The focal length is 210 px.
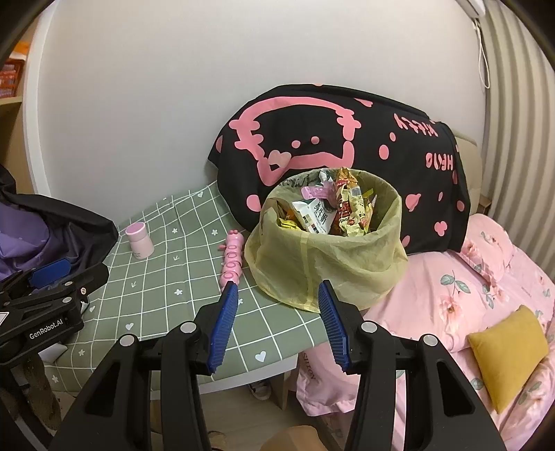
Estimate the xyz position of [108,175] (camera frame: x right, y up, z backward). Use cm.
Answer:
(-43.1, 14.8, -41.0)

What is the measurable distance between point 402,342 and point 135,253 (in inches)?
19.10

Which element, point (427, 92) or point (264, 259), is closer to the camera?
point (264, 259)

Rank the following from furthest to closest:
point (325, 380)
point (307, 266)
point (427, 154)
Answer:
1. point (427, 154)
2. point (325, 380)
3. point (307, 266)

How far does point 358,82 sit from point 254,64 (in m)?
0.337

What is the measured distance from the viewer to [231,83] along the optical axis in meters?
0.424

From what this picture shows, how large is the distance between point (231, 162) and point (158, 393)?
44.2 cm

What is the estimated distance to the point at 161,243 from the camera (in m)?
0.444

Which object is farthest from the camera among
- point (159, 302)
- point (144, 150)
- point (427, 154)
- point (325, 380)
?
point (427, 154)

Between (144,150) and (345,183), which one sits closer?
(345,183)

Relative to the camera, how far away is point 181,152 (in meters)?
0.468

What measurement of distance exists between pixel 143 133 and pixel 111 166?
0.120 meters

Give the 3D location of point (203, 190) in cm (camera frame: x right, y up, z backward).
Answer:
(-17.2, 10.0, -47.8)

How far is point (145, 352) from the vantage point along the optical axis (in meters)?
0.062

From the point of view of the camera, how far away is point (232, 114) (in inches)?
18.41

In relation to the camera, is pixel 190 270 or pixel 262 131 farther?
pixel 262 131

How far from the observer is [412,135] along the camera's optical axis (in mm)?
541

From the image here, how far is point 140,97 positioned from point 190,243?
1.249 ft

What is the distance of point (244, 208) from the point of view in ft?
1.379

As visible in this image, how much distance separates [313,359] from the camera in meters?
0.389

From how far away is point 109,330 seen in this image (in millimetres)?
239

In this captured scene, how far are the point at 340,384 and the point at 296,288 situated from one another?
0.248m

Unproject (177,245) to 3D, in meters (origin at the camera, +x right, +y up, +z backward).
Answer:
(-0.217, -0.027, -0.438)
